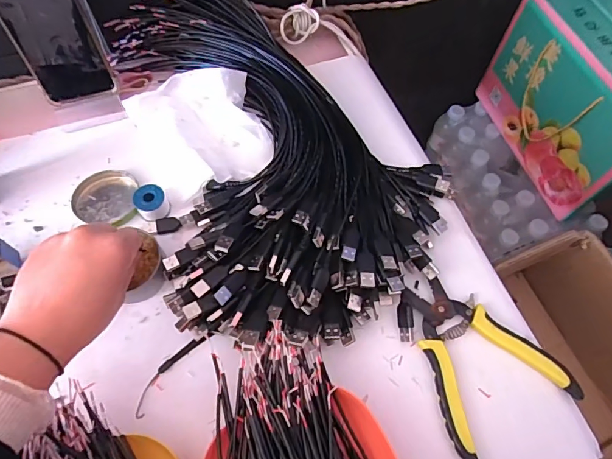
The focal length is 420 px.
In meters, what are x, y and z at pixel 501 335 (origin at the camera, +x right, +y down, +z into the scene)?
(0.169, 0.092, 0.363)

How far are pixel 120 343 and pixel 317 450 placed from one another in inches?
7.62

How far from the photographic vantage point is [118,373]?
356 millimetres

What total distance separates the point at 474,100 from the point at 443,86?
0.259ft

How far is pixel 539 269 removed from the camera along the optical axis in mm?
658

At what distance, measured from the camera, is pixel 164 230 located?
0.41 meters

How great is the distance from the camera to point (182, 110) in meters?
0.46

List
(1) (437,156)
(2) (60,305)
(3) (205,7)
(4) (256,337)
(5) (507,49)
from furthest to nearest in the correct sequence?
(1) (437,156) → (5) (507,49) → (3) (205,7) → (4) (256,337) → (2) (60,305)

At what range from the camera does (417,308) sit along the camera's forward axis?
1.248ft

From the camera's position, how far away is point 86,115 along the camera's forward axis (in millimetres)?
475

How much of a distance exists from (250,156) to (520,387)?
33.4 centimetres

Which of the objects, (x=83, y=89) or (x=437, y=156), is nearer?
(x=83, y=89)

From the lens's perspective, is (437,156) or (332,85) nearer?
(332,85)

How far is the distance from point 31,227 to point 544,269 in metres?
0.69

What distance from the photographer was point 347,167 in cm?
41.7

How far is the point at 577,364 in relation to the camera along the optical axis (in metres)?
0.65

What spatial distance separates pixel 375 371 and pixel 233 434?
5.03 inches

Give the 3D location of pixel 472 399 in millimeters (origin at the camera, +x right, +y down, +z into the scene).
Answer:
(140, 142, 351)

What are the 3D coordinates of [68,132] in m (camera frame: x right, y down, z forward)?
(-0.269, -0.110, 0.475)

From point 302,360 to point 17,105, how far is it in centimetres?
45.7

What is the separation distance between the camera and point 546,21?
0.65m

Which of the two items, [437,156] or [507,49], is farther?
[437,156]

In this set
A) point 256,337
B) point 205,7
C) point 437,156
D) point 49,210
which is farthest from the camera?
point 437,156
